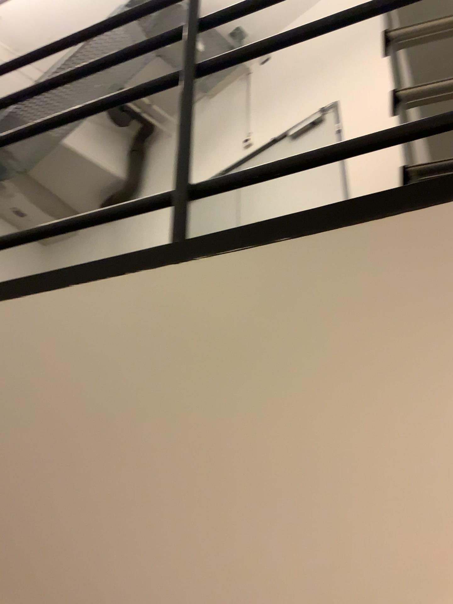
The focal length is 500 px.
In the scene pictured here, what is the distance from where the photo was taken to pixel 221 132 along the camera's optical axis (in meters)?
4.63

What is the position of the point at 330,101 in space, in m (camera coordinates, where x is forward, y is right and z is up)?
(3.73, 0.77, 1.44)

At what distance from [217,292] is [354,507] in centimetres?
39

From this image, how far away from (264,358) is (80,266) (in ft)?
1.61

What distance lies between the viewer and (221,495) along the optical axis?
2.27 feet

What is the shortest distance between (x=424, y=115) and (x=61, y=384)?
1.00 m

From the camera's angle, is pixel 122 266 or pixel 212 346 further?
pixel 122 266

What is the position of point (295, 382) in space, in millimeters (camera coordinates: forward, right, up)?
(725, 100, -124)

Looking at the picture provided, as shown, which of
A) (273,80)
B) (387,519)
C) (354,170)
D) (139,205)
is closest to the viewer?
(387,519)

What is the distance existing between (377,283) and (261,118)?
3.81m

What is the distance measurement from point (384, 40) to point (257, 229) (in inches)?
31.1

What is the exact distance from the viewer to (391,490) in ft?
2.02

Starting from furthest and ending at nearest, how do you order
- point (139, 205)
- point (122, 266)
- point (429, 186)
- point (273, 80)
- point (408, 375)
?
point (273, 80)
point (139, 205)
point (122, 266)
point (429, 186)
point (408, 375)

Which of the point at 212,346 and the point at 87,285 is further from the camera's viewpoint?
the point at 87,285

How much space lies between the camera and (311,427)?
0.69 metres

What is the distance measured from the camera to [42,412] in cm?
88

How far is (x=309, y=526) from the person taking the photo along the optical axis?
2.07 feet

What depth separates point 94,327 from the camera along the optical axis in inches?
36.5

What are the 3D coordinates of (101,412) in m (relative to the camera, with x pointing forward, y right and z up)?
(0.83, -0.20, -0.19)

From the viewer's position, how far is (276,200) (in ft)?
12.0

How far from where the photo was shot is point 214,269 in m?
0.88

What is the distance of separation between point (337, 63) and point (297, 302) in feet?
11.6
